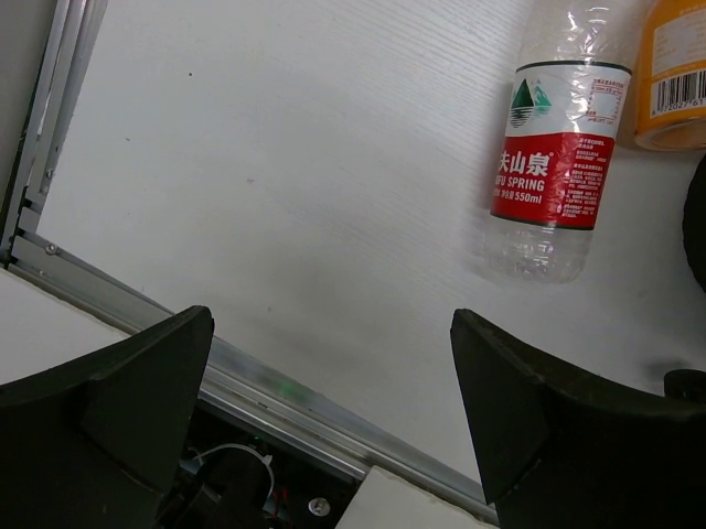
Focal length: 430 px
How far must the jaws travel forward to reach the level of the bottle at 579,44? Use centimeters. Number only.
15.9
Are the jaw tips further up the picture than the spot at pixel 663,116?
no
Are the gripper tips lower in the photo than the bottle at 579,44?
yes
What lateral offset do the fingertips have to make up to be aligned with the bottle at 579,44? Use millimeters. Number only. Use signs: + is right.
+131
